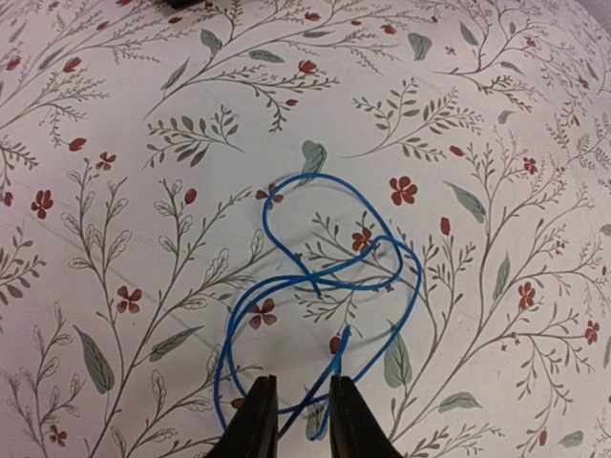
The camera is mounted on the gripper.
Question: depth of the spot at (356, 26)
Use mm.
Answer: Roughly 198 millimeters.

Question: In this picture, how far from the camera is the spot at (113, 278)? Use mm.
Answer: Approximately 135 millimeters.

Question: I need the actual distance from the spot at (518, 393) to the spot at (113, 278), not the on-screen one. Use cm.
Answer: My estimate is 22.0 centimeters.

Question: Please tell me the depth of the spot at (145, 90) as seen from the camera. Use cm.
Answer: 16.7 centimeters, roughly.

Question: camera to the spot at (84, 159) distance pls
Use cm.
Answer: Depth: 15.1 centimeters.

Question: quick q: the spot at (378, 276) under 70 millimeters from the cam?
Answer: No

